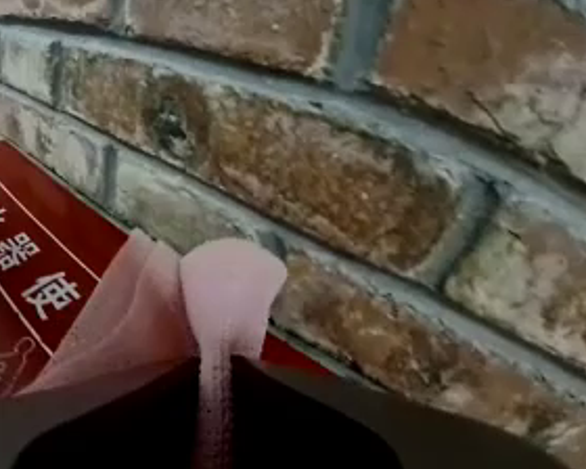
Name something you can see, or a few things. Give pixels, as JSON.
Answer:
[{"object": "cloth", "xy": [201, 333]}]

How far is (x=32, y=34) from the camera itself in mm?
149

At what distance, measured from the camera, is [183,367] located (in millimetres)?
92

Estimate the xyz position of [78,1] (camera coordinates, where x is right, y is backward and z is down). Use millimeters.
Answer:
(-117, -125, -135)

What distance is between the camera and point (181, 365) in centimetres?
9.3

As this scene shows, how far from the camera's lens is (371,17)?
0.291 ft

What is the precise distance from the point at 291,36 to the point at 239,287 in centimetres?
9.1

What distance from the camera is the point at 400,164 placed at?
0.11 m

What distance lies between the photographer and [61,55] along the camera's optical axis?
14.7 centimetres

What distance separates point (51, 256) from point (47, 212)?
0.04 meters

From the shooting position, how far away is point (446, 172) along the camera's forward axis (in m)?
0.10

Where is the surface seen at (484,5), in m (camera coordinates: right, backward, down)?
(0.059, -0.075, -0.064)

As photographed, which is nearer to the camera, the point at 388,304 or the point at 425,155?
the point at 425,155

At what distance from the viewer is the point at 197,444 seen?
97mm

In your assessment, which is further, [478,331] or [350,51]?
[478,331]

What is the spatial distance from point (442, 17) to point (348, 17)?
29 millimetres

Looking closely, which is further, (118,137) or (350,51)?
(118,137)

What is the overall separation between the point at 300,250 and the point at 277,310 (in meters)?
0.04
